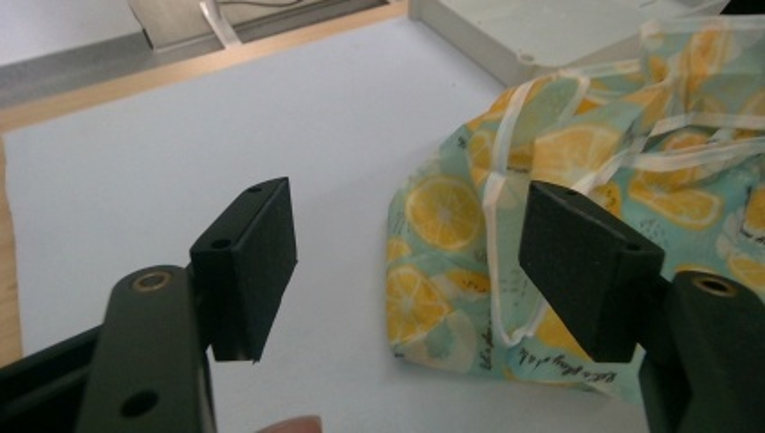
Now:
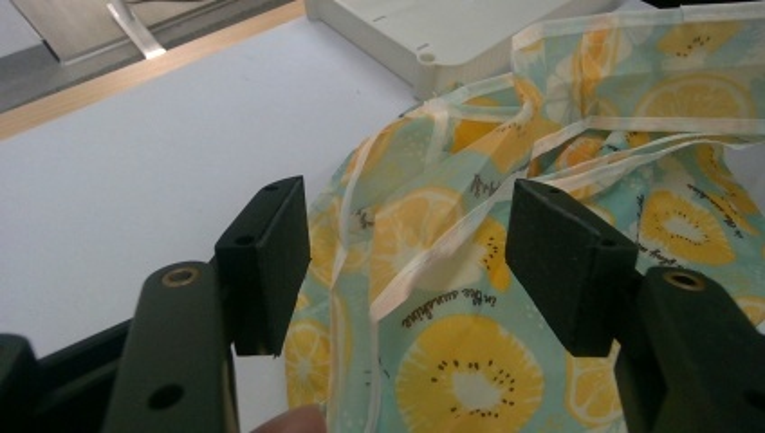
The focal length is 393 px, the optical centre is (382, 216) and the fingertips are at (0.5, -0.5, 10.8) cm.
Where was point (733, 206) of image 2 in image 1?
out of view
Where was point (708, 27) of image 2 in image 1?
out of view
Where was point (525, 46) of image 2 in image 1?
[652, 33]
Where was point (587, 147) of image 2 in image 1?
[692, 141]
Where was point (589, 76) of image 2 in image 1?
[696, 72]
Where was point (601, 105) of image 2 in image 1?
[706, 102]
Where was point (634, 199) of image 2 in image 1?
[742, 188]
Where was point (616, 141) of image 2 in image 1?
[722, 138]
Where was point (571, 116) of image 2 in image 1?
[674, 108]
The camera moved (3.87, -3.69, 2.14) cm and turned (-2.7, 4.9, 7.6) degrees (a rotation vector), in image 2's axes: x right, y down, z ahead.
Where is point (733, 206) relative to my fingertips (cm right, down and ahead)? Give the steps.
Same point in image 1: out of view, so can't triangulate
Depth ≈ 20.9 cm
Right of the camera ≈ 18.9 cm
Down from the camera ≈ -0.5 cm
From the fingertips = (right, down, depth) - fingertips = (18.9, -0.5, 20.9) - (0.5, -0.5, 10.8) = (18.4, 0.0, 10.1) cm
Would the fingertips close on that exact spot? no
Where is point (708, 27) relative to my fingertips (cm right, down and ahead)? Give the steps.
Same point in image 1: out of view, so can't triangulate
Depth ≈ 18.5 cm
Right of the camera ≈ 15.5 cm
Down from the camera ≈ -9.0 cm
From the fingertips = (right, down, depth) - fingertips = (15.5, -9.0, 18.5) - (0.5, -0.5, 10.8) = (15.0, -8.5, 7.7) cm
Would the fingertips close on that exact spot? no
